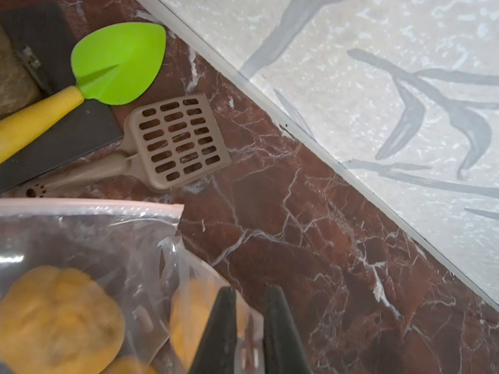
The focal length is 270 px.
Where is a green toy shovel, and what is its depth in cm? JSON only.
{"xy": [118, 55], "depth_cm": 28.0}
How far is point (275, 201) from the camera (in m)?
0.344
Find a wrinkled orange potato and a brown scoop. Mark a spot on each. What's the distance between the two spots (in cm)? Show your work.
Wrinkled orange potato: pixel (55, 333), depth ≈ 18.6 cm
Brown scoop: pixel (175, 150), depth ≈ 27.6 cm
Offset in the image plane ≈ 12.9 cm
Depth offset = 27.6 - 18.6 = 9.0 cm
Total distance = √(offset in the image plane² + depth offset²) = √(12.9² + 9.0²) = 15.7 cm
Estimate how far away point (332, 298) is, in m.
0.357
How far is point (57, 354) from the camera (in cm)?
18.4
